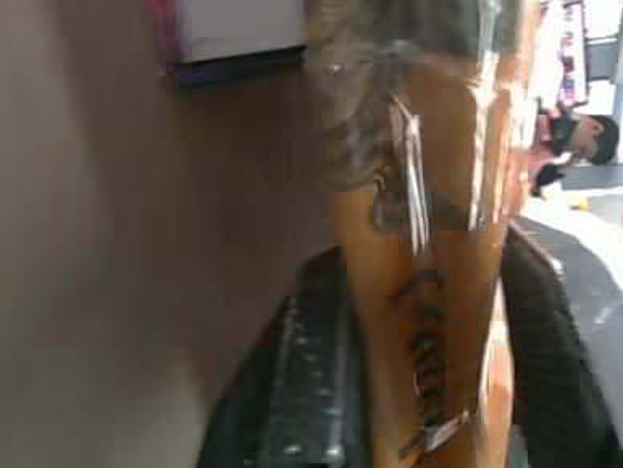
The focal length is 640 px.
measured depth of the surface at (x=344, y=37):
7.0 cm
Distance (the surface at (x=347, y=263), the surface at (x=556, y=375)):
2.8 cm
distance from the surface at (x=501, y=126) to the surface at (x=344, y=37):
2.0 cm
